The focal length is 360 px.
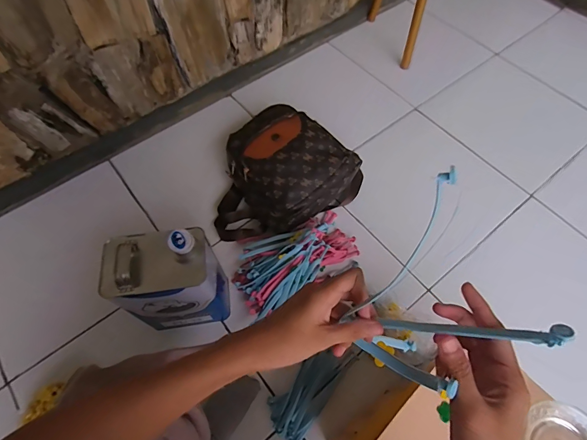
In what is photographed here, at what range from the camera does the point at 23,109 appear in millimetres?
764

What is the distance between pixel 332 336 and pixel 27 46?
800 mm

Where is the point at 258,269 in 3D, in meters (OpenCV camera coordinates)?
(-0.073, 0.102, 0.731)

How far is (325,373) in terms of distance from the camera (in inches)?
27.54

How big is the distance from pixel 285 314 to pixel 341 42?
1094 millimetres

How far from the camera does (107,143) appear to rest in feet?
3.021

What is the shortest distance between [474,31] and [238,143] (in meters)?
0.930

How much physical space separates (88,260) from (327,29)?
98.0cm

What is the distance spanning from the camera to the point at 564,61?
44.10 inches

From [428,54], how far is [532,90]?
13.24 inches

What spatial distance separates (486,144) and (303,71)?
0.644m

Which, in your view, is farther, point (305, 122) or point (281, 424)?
point (305, 122)

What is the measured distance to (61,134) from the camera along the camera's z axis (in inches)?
33.23

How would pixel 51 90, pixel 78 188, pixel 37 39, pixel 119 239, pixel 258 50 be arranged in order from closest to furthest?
pixel 119 239, pixel 37 39, pixel 51 90, pixel 78 188, pixel 258 50

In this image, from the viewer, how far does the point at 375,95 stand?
1.145m

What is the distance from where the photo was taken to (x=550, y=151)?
110.1 centimetres

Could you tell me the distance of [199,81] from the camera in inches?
38.84

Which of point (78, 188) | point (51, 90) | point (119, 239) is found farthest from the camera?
point (78, 188)

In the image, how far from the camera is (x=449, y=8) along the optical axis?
1.233 metres

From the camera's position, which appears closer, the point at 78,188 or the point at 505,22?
the point at 78,188

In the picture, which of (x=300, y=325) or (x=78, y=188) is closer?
(x=300, y=325)

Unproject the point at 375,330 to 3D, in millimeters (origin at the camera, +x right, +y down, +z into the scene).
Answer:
(70, 94, 305)

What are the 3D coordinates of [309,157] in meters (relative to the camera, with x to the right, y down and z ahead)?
(0.035, -0.137, 0.777)
